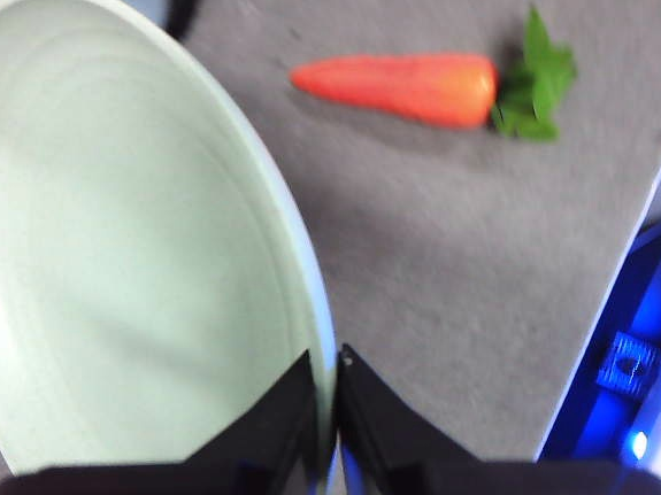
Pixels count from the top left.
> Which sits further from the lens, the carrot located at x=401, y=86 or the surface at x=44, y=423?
carrot located at x=401, y=86
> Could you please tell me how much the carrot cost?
I'm sorry, but I can't tell the carrot's price from the photo.
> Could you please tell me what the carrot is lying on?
The carrot is lying on a grey surface.
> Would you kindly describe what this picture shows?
A black gripper holds the edge of a pale green plate over a grey surface, where an orange carrot with green leaves lies nearby, and something bright blue is at the right edge.
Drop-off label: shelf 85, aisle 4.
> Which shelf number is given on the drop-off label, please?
Shelf 85.
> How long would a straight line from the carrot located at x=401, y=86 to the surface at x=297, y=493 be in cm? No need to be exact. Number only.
28
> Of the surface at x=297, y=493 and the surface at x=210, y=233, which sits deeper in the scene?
surface at x=210, y=233
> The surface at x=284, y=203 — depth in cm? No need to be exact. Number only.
11
